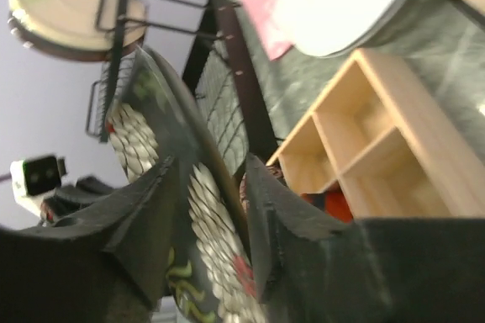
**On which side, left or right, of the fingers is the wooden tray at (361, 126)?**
right

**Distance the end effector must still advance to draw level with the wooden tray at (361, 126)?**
about 130 mm

